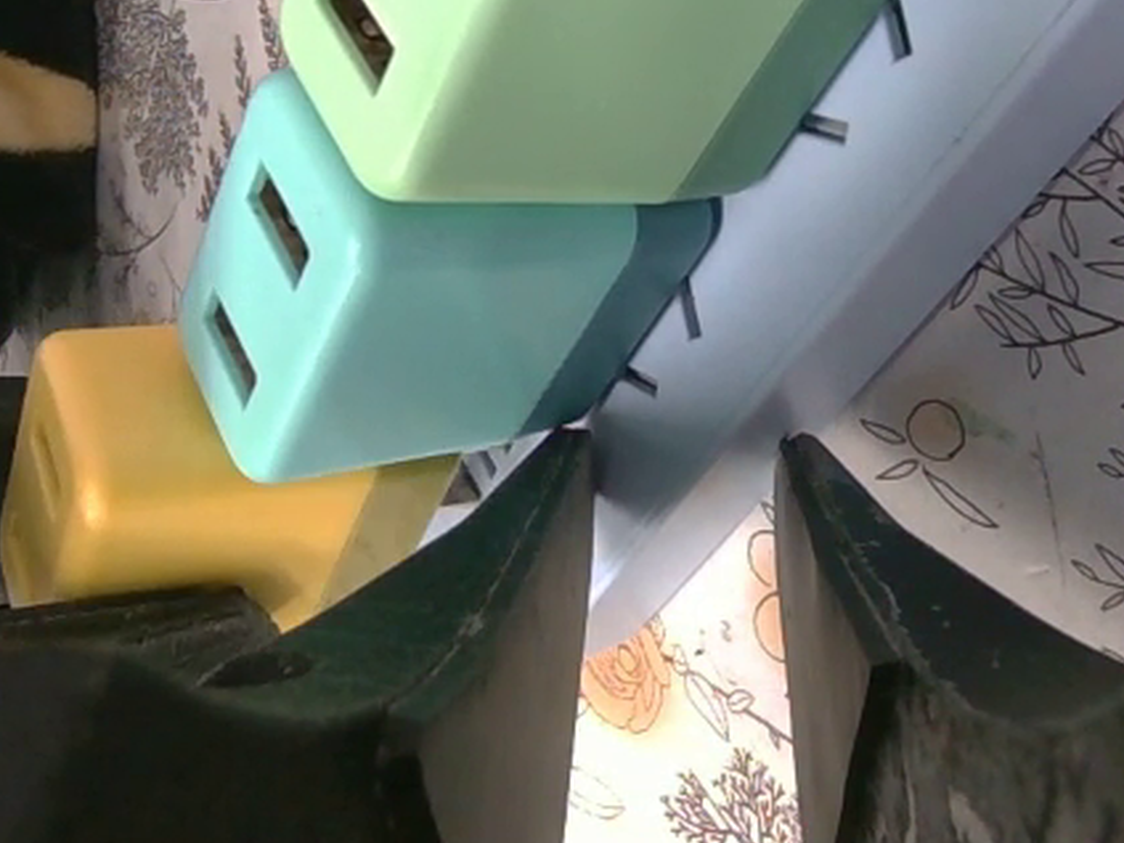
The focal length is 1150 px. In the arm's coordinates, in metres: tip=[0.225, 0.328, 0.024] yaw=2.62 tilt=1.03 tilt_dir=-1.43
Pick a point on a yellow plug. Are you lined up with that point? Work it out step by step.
Yellow plug: pixel (128, 478)
Going straight down, the gripper lands at: (686, 461)
Error right in the picture ≈ -0.017 m
Error up in the picture ≈ 0.007 m
Picture right, in the arm's axes = (cos(yaw), sin(yaw)) = (cos(2.62), sin(2.62)) = (-0.867, 0.498)
Picture up, in the arm's axes = (-sin(yaw), cos(yaw)) = (-0.498, -0.867)
Move = error right * picture right + error up * picture up = -0.017 * (-0.867, 0.498) + 0.007 * (-0.498, -0.867) = (0.011, -0.015) m
Goal = tip + move = (0.225, 0.328) + (0.011, -0.015) = (0.236, 0.313) m
Length of the move = sqrt(0.011^2 + (-0.015)^2) = 0.019 m
Lined up (within 0.02 m)? 0.019 < 0.02, so yes
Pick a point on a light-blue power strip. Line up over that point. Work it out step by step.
Light-blue power strip: pixel (1040, 17)
Going straight down, the gripper lands at: (686, 461)
Error right in the picture ≈ 0.053 m
Error up in the picture ≈ 0.050 m
Picture right, in the arm's axes = (cos(yaw), sin(yaw)) = (cos(2.62), sin(2.62)) = (-0.867, 0.498)
Picture up, in the arm's axes = (-sin(yaw), cos(yaw)) = (-0.498, -0.867)
Move = error right * picture right + error up * picture up = 0.053 * (-0.867, 0.498) + 0.050 * (-0.498, -0.867) = (-0.071, -0.017) m
Goal = tip + move = (0.225, 0.328) + (-0.071, -0.017) = (0.154, 0.311) m
Length of the move = sqrt((-0.071)^2 + (-0.017)^2) = 0.073 m
Lined up before moving (within 0.02 m)? 0.073 >= 0.02, so no
